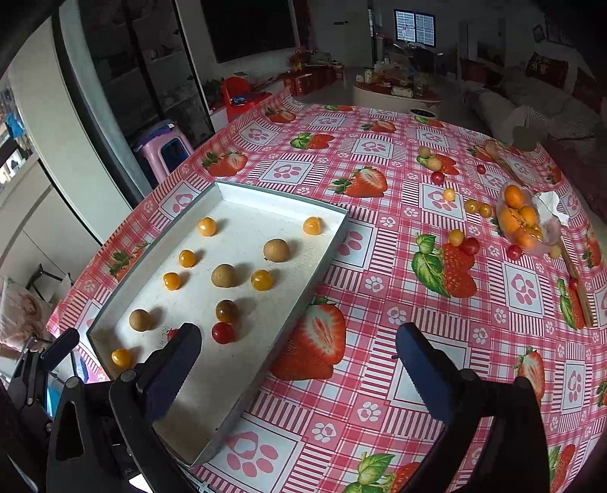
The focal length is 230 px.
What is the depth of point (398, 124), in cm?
45.8
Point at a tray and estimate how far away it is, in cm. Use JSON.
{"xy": [226, 375], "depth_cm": 18.8}
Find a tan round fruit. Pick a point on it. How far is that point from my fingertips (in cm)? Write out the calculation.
Where the fingertips would meet: at (299, 323), depth ≈ 12.9 cm
Tan round fruit: at (277, 250), depth ≈ 24.0 cm
Ahead = object depth - fingertip depth = 24.0 - 12.9 = 11.1 cm
Right of the fingertips ≈ -2.2 cm
Down from the fingertips ≈ -4.5 cm
Distance = √(ahead² + right² + down²) = √(11.1² + (-2.2)² + (-4.5)²) = 12.2 cm
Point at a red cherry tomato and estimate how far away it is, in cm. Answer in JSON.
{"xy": [222, 332], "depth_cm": 19.6}
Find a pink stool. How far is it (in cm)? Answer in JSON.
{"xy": [163, 144], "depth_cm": 110.6}
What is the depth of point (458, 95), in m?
2.20
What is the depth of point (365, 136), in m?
0.43
